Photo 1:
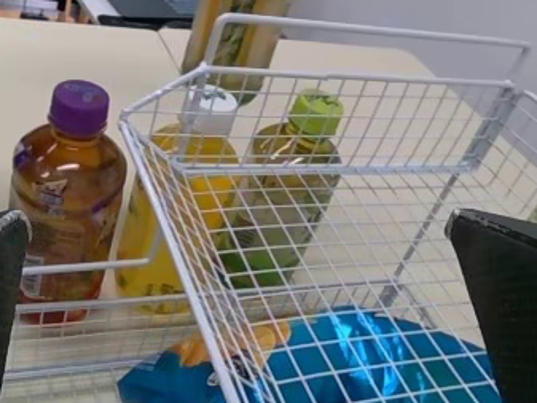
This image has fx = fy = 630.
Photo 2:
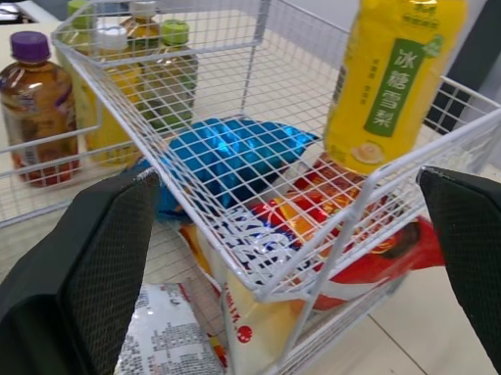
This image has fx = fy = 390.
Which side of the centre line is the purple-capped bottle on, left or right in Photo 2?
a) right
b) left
b
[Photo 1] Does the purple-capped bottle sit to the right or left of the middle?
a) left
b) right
a
